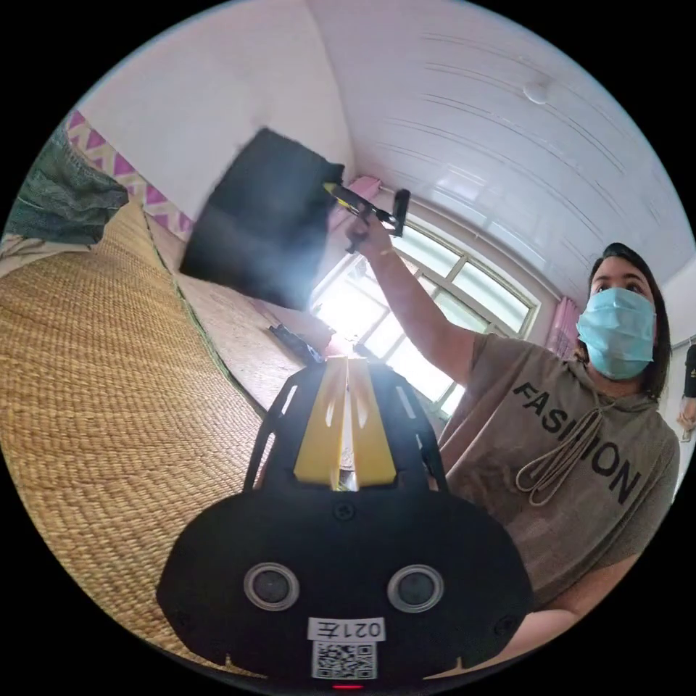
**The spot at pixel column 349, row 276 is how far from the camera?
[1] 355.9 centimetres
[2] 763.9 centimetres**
1

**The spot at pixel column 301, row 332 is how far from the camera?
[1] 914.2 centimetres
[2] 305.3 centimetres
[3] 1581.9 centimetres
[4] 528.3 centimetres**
2

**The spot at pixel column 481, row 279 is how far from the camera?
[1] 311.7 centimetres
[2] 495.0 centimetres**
1

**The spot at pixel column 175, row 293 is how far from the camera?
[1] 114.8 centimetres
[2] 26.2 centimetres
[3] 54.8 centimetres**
3

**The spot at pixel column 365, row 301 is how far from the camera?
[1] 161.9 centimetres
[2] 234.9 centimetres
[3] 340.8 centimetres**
3

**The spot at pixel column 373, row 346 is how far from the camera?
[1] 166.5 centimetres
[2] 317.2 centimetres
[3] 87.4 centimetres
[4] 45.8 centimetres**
2

